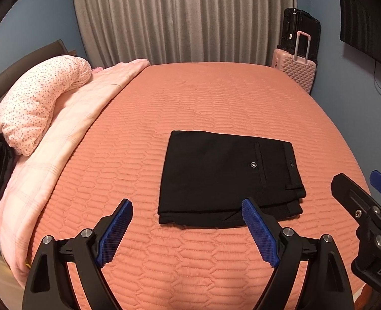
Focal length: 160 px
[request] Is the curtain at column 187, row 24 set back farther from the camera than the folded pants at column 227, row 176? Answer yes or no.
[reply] yes
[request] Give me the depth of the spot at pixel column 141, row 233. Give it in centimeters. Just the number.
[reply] 28.4
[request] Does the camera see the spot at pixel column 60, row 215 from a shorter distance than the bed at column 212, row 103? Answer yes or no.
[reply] yes
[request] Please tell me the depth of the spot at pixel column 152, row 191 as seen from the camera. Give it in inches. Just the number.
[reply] 14.0
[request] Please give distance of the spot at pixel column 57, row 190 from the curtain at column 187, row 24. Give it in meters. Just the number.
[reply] 1.731
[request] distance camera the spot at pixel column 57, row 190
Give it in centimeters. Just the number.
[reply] 35.6
